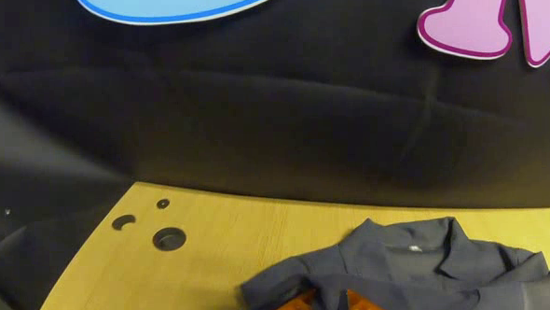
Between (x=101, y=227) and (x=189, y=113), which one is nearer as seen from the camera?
(x=189, y=113)

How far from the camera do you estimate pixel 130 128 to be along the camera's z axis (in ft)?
1.343

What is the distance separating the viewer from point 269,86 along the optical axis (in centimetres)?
33.4

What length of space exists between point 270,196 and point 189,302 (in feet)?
0.785

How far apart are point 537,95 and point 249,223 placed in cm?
47.5

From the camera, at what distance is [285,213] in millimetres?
479

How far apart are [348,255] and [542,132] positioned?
0.362m

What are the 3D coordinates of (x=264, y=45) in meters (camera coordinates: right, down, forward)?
(-0.015, -0.132, 0.299)

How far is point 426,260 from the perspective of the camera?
14.84 inches

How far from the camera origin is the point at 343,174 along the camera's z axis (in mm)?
429

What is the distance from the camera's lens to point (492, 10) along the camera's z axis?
218 millimetres

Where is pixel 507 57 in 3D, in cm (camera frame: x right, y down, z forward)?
(26.0, -13.4, 25.0)

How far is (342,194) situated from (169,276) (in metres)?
0.301

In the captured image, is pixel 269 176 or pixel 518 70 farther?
pixel 269 176

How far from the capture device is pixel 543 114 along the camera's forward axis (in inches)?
11.28

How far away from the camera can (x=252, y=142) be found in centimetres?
40.3
